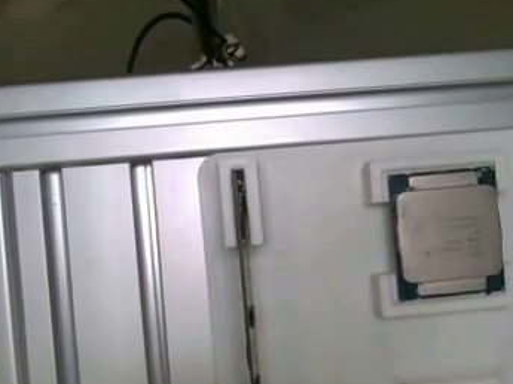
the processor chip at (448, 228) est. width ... 4.3 centimetres.
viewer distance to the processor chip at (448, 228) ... 23.8 centimetres.
